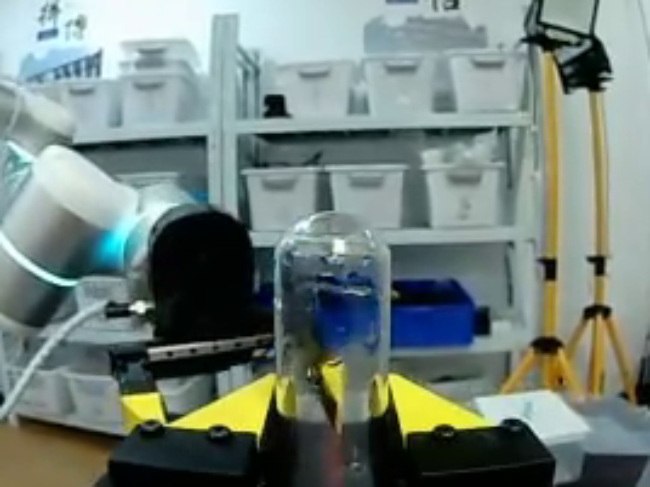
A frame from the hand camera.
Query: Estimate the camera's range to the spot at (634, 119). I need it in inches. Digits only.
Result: 84.4
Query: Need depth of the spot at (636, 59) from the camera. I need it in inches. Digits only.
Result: 83.5
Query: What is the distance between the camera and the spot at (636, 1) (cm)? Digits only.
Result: 209.7
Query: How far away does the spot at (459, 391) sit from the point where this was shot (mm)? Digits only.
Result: 2028
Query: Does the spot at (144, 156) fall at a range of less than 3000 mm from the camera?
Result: Yep
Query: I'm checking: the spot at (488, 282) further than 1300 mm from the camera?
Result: Yep
